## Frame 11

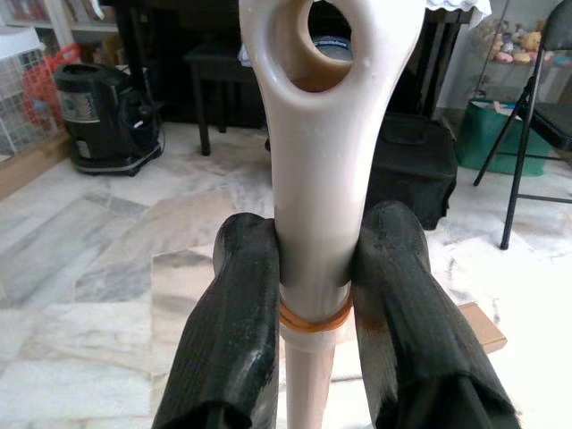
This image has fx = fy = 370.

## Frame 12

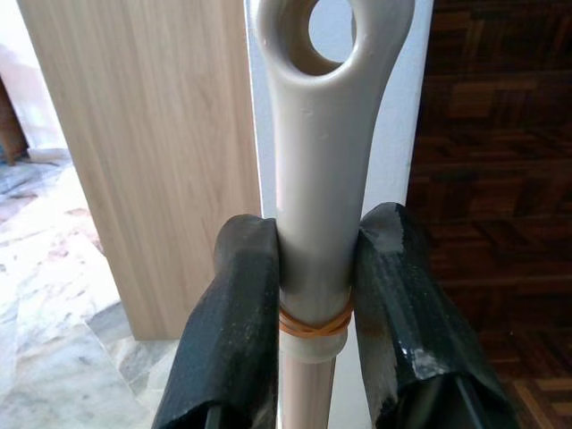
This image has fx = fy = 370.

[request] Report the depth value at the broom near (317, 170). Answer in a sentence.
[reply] The estimated depth of the broom near (317, 170) from the camera is 7.3 centimetres.
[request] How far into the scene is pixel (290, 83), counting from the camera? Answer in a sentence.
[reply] In this image, the depth of pixel (290, 83) is roughly 6.5 centimetres.
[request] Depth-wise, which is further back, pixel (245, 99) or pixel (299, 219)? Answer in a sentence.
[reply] Of pixel (245, 99) and pixel (299, 219), the camera is farther from pixel (245, 99).
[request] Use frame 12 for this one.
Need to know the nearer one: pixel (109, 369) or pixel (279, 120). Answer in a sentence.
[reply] Looking at pixel (109, 369) and pixel (279, 120), what sits nearer the lens is pixel (279, 120).
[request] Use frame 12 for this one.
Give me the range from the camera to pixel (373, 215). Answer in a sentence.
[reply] As far as I can tell, pixel (373, 215) is 9.2 centimetres from the camera.
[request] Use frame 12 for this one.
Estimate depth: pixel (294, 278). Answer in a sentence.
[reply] The range from the camera to pixel (294, 278) is 9.0 centimetres.
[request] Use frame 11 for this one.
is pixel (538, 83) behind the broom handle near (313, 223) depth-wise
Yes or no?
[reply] yes
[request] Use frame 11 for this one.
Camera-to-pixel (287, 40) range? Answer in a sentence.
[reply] Measured from the camera, pixel (287, 40) is 6.7 centimetres away.
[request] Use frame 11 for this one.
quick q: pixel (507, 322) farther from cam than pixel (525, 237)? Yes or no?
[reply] no
